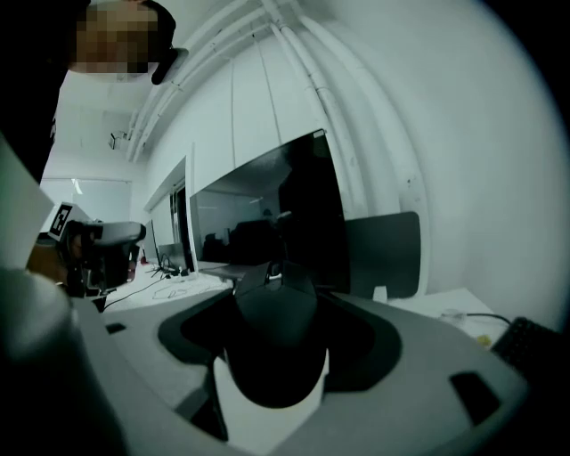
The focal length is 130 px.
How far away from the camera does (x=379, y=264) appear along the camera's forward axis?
1.002ft

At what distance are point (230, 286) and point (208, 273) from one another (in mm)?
128

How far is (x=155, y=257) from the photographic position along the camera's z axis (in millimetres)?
1068

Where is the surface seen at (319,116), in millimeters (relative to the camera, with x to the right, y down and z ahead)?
(136, -388, 383)

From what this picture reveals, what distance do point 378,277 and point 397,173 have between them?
1.001 feet

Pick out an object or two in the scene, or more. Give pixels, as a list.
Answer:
- mouse (274,343)

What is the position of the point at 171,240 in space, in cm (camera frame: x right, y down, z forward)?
(-151.5, 17.5, 158.2)

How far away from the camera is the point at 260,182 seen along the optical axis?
1.136 ft

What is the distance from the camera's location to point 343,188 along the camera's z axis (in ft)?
1.240

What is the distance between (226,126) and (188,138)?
0.608 metres

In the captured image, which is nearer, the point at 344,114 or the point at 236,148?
the point at 344,114

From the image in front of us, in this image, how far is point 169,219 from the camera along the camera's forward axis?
1571 mm

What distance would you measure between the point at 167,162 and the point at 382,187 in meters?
2.026

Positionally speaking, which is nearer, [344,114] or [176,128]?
[344,114]

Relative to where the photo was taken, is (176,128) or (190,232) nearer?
(190,232)

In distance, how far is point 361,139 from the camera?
418 mm

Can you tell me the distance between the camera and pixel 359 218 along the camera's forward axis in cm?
32.8

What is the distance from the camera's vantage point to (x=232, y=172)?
403mm
